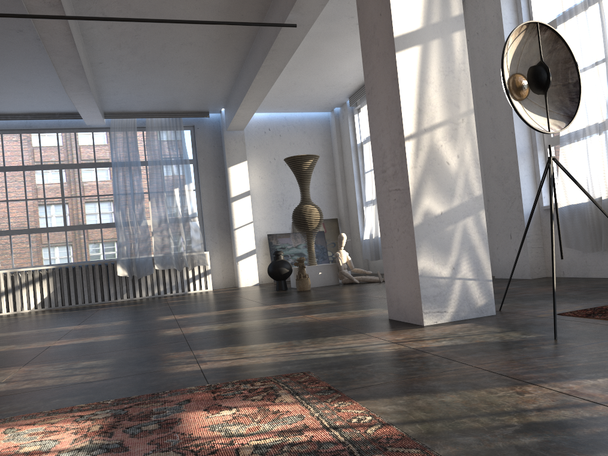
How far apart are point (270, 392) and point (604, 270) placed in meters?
4.73

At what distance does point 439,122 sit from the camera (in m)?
3.76

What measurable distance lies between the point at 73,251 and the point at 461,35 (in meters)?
9.70

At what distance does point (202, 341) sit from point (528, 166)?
15.0 feet

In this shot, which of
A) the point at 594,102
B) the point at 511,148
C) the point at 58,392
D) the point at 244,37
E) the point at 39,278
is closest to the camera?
the point at 58,392

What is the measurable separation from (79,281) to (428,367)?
1002cm

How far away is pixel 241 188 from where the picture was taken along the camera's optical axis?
39.4 ft

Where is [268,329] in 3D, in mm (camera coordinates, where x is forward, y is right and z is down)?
(4288, -289, 819)

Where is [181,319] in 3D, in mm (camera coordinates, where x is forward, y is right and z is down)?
(5906, -1349, 1008)

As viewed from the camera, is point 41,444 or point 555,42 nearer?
point 41,444

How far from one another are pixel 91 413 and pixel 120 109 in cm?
1015

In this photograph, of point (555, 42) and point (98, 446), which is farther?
point (555, 42)

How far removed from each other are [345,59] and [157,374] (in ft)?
25.5

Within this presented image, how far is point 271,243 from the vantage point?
1230 centimetres

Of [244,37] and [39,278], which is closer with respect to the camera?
[244,37]

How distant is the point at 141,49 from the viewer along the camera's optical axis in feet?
27.4

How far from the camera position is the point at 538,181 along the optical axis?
6.41m

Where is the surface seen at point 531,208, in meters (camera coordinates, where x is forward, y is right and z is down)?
(6.40, 2.78, -0.24)

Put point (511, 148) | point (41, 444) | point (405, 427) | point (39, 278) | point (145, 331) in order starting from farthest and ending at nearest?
1. point (39, 278)
2. point (511, 148)
3. point (145, 331)
4. point (41, 444)
5. point (405, 427)

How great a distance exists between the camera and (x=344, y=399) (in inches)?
79.2

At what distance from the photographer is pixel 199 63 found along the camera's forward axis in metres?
9.09

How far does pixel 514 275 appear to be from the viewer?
6614 mm

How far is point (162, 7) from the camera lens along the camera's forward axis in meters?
7.07
